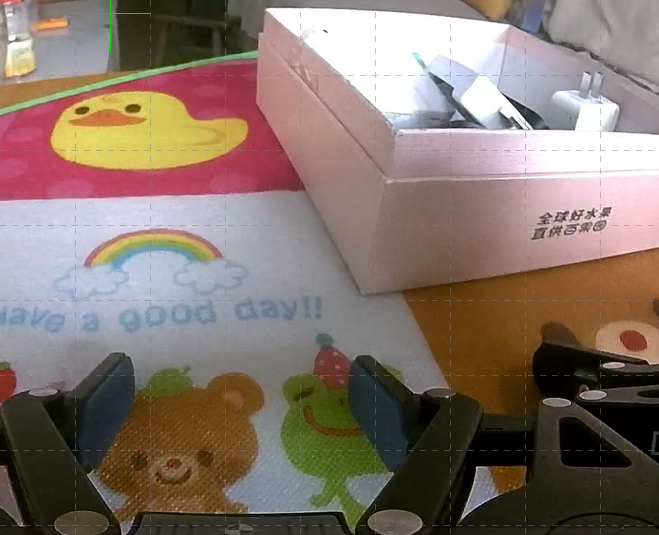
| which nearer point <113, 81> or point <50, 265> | point <50, 265> |
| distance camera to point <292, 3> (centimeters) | 116.9 |
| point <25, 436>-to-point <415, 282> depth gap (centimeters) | 13.4 |
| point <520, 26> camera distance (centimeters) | 119.0 |
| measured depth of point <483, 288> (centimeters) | 21.8 |
